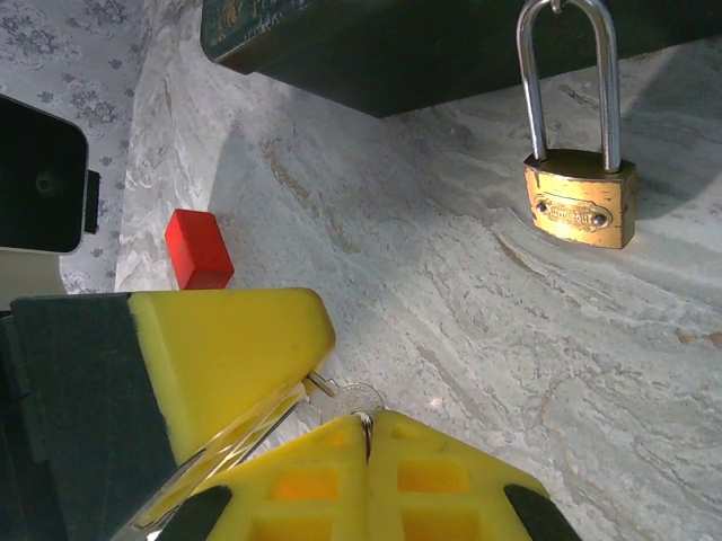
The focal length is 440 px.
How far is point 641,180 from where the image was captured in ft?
0.432

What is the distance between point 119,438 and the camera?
8.5cm

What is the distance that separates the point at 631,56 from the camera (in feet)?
0.442

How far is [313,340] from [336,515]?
44mm

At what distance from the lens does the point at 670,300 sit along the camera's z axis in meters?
0.125

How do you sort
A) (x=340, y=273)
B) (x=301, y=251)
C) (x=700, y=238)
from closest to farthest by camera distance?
(x=700, y=238) < (x=340, y=273) < (x=301, y=251)

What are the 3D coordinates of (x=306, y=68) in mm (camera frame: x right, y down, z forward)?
(-20, -74, 160)

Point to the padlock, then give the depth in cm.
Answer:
(580, 204), 12.5 cm

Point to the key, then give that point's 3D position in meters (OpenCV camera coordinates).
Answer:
(352,399), at (-0.005, 0.065, 0.222)

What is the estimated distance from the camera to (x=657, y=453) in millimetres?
127

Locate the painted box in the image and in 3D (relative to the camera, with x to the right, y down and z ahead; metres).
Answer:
[371,46], at (0.003, -0.072, 0.141)

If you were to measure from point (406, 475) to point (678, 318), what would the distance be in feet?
0.329

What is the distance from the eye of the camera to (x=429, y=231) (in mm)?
190

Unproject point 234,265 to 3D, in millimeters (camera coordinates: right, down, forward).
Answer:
(-92, -4, 317)

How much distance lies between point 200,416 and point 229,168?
10.72 inches

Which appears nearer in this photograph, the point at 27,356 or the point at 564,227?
the point at 27,356

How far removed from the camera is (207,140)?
0.357 meters

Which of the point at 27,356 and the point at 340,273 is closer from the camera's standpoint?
the point at 27,356

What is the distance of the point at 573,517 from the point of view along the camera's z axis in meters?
0.143

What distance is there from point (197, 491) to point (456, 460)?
40mm
